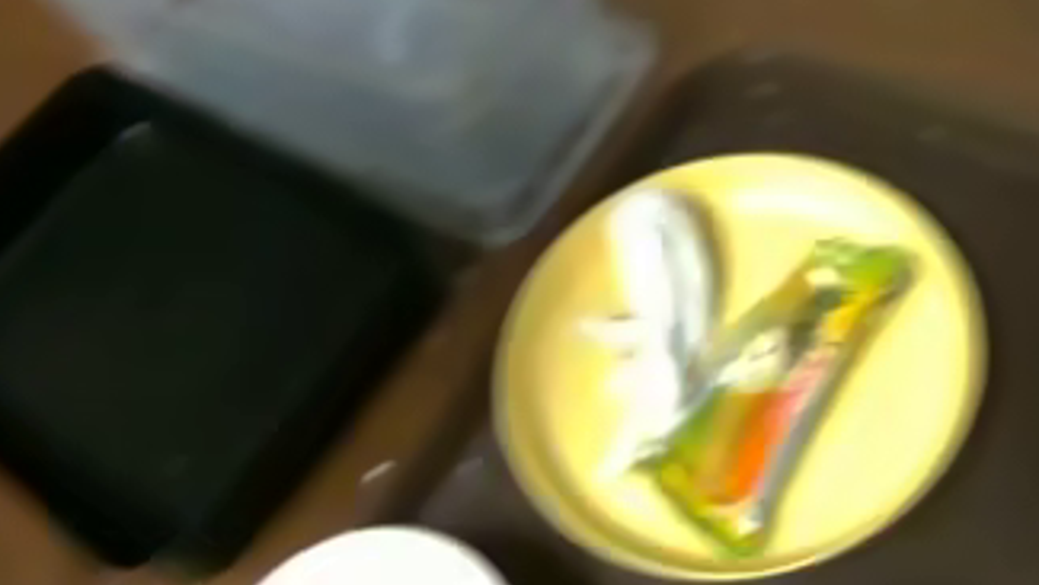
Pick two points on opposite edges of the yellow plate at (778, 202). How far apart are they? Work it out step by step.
Physical span ≈ 18.9 cm
Opposite edges: (519, 477), (960, 257)
Span in pixels = sqrt((960 - 519)^2 + (477 - 257)^2) = 493 px
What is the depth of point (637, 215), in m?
0.429
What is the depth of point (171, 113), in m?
0.543
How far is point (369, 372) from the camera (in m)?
0.445
